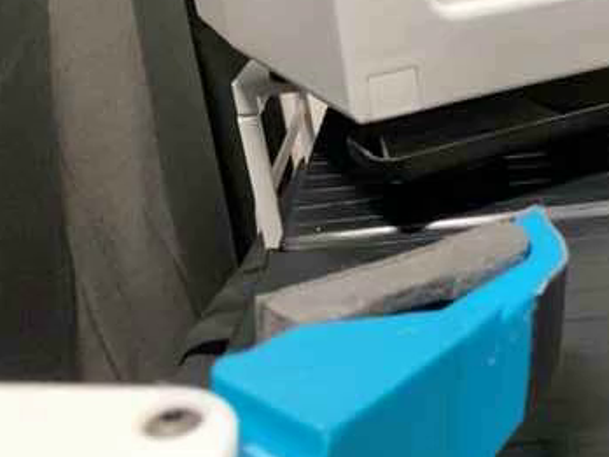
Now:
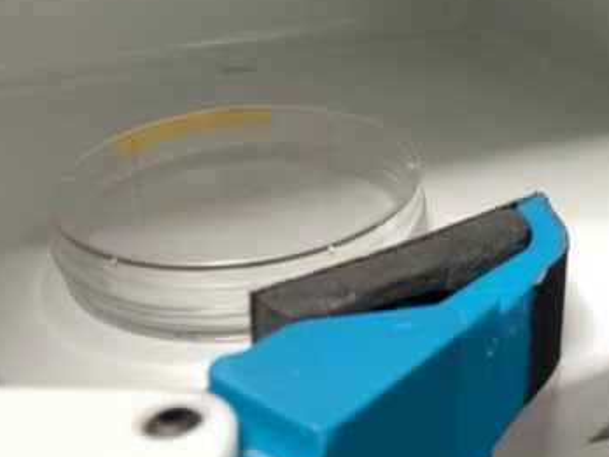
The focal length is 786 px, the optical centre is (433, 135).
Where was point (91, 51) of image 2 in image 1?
out of view
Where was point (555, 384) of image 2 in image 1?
out of view
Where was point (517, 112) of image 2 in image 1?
out of view
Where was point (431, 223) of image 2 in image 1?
out of view
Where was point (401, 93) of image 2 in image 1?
out of view
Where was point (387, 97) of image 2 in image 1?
out of view
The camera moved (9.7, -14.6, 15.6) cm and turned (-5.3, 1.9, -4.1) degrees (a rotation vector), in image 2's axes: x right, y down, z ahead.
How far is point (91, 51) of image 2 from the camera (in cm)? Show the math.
Same point in image 1: out of view, so can't triangulate
Depth ≈ 35.7 cm
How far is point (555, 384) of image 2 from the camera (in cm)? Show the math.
Same point in image 1: out of view, so can't triangulate
Depth ≈ 16.8 cm
